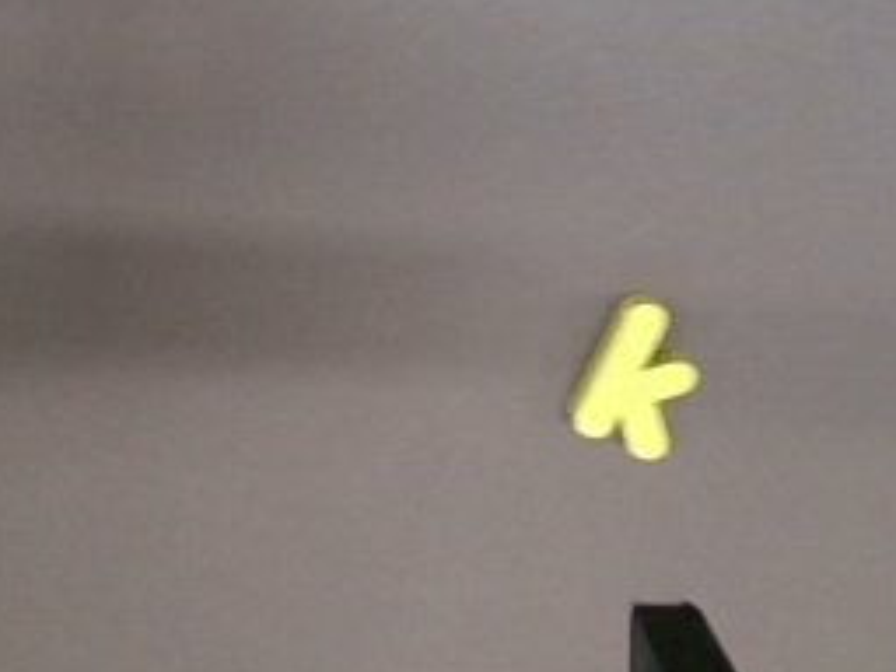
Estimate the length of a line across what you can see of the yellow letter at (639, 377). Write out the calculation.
Actual size ≈ 2.3 cm
Edges: (589, 356), (683, 395)
Size in pixels = sqrt((683 - 589)^2 + (395 - 356)^2) = 102 px
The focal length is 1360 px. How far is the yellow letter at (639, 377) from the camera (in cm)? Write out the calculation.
Distance = focal length * actual size / size in pixels = 1360 * 2.3 / 102 = 30.7 cm
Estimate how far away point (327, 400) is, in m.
0.305
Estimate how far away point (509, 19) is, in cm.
28.7
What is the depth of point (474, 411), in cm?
30.7
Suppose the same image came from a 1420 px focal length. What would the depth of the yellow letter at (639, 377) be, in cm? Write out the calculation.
Distance = focal length * actual size / size in pixels = 1420 * 2.3 / 102 = 32.0 cm
